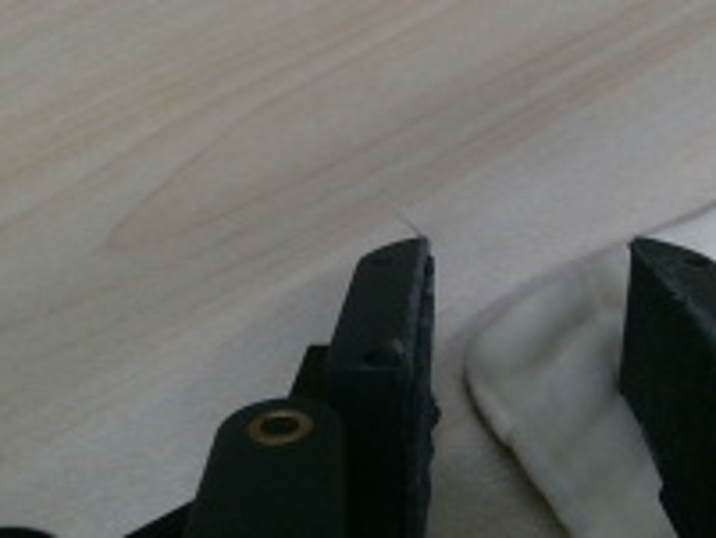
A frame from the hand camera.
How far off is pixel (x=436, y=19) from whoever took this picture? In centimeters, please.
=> 13.9 centimeters.
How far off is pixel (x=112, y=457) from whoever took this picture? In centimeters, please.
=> 11.5 centimeters.
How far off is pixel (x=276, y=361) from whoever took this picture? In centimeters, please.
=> 11.8 centimeters.
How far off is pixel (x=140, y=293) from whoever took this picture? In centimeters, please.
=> 12.5 centimeters.
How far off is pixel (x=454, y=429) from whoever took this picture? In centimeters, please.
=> 11.0 centimeters.
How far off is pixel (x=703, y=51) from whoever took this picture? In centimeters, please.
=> 13.0 centimeters.
